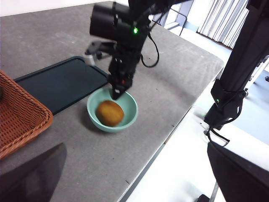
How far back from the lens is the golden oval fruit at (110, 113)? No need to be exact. Somewhere near 47 cm.
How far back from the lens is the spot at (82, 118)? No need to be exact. Somewhere near 50 cm.
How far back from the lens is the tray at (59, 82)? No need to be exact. Somewhere near 57 cm.
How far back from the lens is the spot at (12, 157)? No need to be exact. Somewhere near 38 cm.
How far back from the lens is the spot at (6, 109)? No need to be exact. Somewhere near 45 cm.
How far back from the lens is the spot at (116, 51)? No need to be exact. Somewhere near 42 cm.
